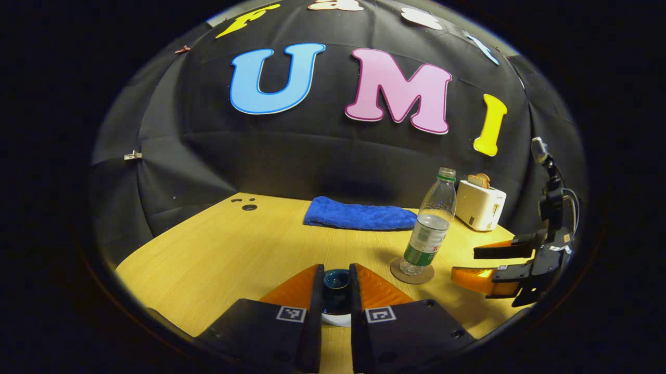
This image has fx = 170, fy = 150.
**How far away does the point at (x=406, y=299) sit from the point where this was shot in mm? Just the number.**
74

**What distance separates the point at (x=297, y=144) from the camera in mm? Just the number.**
505

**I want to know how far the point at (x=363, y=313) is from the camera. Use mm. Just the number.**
66

